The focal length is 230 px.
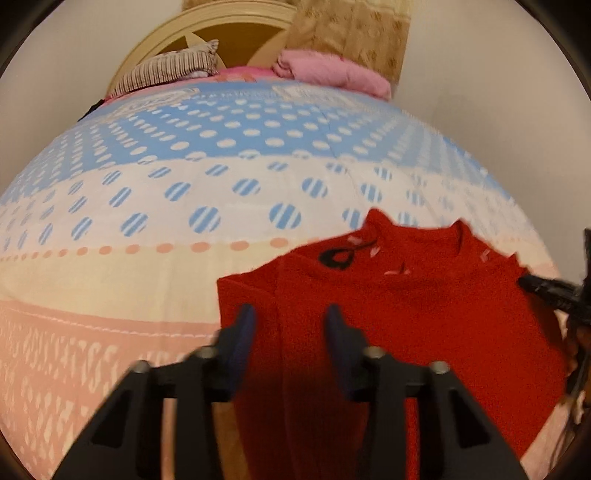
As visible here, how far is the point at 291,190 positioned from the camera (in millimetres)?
227

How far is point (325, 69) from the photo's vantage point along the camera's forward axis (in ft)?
2.495

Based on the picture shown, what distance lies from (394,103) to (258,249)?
1867 millimetres

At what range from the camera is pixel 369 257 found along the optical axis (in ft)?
0.579

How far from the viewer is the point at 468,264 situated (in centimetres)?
18.5

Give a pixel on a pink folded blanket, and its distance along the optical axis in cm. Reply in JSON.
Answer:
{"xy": [332, 70], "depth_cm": 76.3}

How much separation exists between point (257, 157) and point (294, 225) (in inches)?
5.15

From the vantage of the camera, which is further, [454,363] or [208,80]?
[208,80]

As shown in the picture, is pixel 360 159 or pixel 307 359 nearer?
pixel 307 359

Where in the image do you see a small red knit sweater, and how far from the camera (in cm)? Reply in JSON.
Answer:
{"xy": [388, 306], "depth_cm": 14.1}

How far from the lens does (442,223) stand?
23.7cm

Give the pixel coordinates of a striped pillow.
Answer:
(166, 68)

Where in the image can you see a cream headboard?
[236, 33]

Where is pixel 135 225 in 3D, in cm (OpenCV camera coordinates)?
(-14.3, -2.5, 17.4)

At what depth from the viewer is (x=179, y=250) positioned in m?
0.166

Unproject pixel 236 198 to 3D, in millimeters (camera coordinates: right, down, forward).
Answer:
(-50, -52, 210)

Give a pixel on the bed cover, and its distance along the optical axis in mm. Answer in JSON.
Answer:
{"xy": [184, 177], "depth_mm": 226}

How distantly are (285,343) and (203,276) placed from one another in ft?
0.267

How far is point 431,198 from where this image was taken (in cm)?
26.9

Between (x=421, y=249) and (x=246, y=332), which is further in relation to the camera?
(x=421, y=249)

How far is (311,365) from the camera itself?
103 mm

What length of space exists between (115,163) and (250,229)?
260mm
